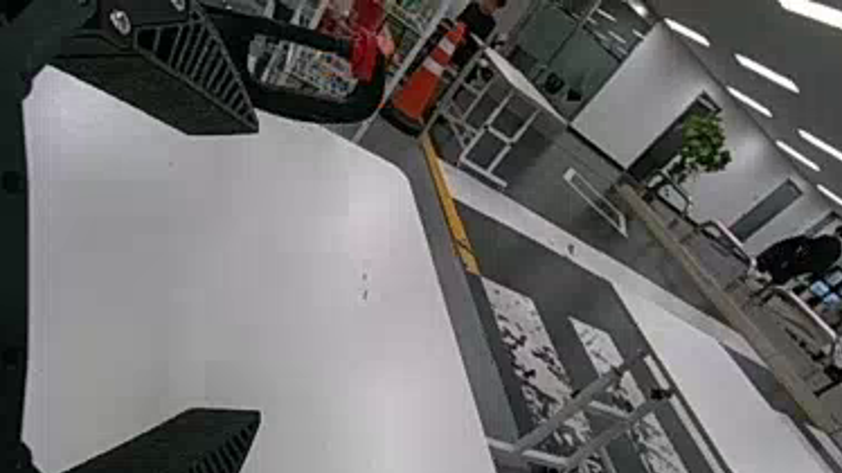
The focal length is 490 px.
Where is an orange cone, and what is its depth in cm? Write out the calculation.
Position in the image: (410, 100)
Edge pixels: (398, 125), (465, 32)
Span in pixels = √((465 - 398)² + (125 - 32)²) = 115 px
Real span ≈ 77.4 cm
Distance = focal length · real span / span in pixels = 490 · 77.4 / 115 = 329.8 cm
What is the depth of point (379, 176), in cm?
89.9
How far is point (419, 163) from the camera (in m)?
3.314
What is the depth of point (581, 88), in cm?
688.8
